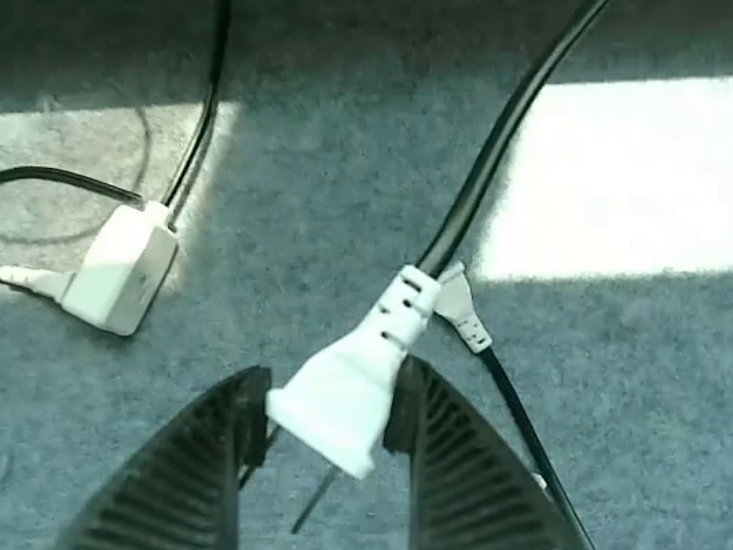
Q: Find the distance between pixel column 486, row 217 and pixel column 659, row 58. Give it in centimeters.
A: 11.9
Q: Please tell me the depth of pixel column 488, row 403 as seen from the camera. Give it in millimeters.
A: 278
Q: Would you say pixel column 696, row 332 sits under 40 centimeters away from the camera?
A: yes
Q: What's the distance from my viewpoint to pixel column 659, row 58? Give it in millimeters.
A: 306
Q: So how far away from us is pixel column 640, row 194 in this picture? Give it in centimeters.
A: 29.6
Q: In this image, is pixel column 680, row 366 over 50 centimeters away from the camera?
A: no
